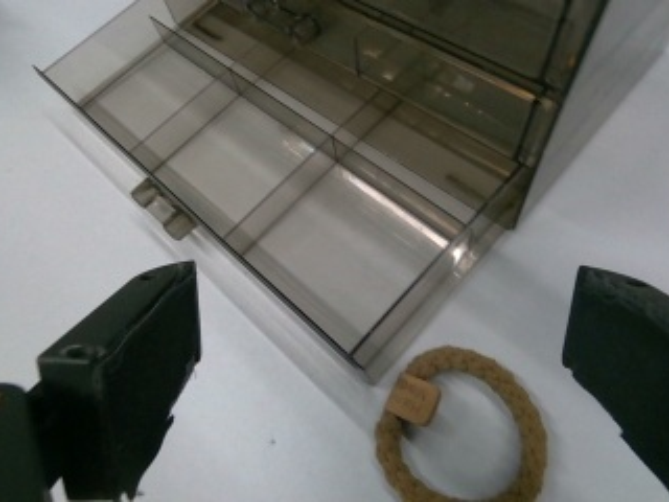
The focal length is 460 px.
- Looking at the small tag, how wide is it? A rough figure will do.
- It's about 15 mm across.
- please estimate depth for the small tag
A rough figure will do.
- About 151 mm from the camera.
